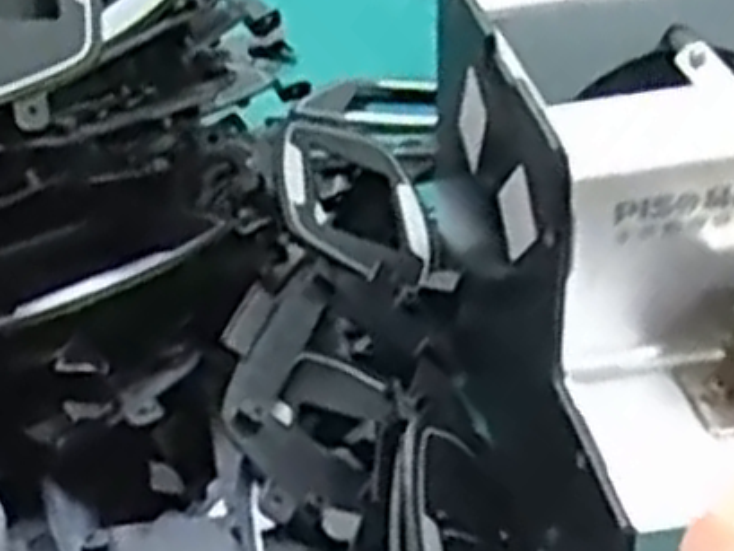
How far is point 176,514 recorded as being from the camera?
349mm

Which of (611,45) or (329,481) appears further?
(611,45)

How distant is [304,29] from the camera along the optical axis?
2.504ft

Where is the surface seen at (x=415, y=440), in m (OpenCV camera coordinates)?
(0.012, 0.043, 0.331)

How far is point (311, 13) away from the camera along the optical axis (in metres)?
0.756

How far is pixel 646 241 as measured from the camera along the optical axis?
0.315 metres

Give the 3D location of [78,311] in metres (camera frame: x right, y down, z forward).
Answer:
(-0.082, 0.010, 0.358)

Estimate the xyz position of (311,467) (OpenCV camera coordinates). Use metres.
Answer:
(-0.015, 0.053, 0.352)

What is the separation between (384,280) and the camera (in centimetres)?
41.6

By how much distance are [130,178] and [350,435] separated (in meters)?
0.126

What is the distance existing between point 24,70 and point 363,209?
15.2cm

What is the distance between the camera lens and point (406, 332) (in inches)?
16.02

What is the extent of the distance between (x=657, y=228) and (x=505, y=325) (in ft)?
0.388

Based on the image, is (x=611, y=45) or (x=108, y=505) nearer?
(x=108, y=505)

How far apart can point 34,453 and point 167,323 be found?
59 mm

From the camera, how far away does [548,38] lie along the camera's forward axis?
0.388 metres

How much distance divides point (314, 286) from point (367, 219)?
0.077 m

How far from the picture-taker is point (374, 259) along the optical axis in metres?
0.422

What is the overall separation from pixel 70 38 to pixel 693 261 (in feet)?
0.625

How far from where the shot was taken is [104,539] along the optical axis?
13.22 inches
